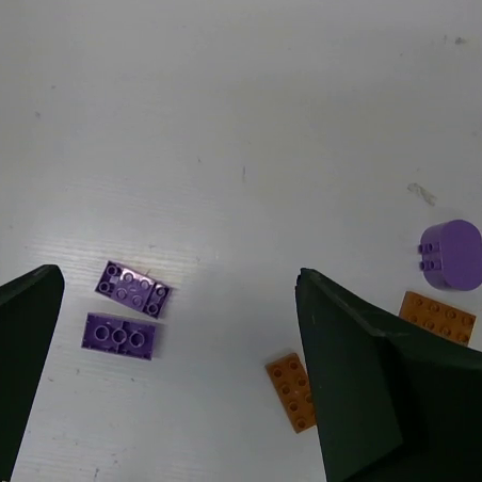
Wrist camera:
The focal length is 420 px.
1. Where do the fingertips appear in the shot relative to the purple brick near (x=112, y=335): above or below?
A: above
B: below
A
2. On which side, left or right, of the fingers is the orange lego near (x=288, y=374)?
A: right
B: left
A
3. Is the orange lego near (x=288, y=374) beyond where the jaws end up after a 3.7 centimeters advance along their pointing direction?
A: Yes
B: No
A
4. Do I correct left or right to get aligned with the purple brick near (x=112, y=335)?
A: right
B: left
B
